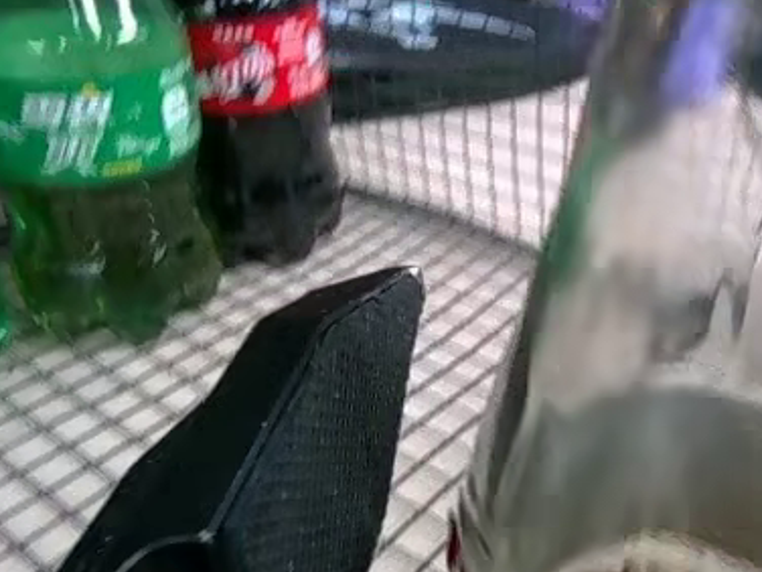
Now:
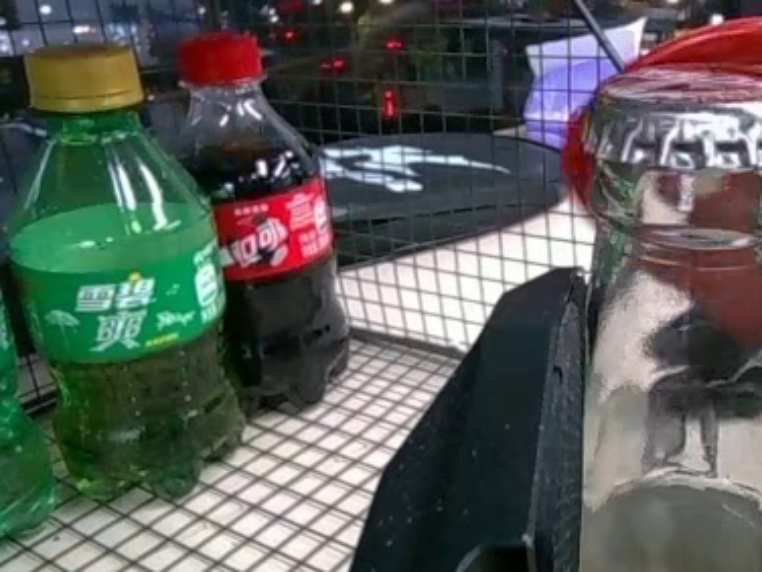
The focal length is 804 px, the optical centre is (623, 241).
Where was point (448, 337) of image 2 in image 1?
[452, 201]
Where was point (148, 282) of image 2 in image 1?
[105, 100]
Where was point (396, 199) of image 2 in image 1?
[404, 53]
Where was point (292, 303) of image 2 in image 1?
[279, 146]
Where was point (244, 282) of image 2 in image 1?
[226, 119]
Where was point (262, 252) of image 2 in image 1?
[245, 84]
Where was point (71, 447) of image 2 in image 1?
[26, 277]
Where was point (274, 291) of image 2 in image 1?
[259, 130]
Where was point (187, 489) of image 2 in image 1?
[155, 335]
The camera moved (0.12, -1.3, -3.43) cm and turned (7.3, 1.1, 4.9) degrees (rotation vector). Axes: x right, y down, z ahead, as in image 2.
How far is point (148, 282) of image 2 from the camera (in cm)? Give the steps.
Match in image 1: (105, 100)
Lens distortion: too large to triangulate
Depth by eye ~ 27.2 cm
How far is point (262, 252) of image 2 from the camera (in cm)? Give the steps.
Match in image 1: (245, 84)
Lens distortion: small
Corrected for the turn = (245, 84) rotated by (-7.3, -1.1, -4.9) degrees = (224, 220)
Parallax in x = 224 - 262 = -38 px
Pixels from centre = 224 - 623 = -399 px
Depth = (focal length * move right - pixels from centre * move ahead) / parallax = (804 * 0.12 - (-399) * (-3.43)) / (-38) = (96.48 - 1368.57) / (-38) = -1272.09 / (-38) = 33.5 cm
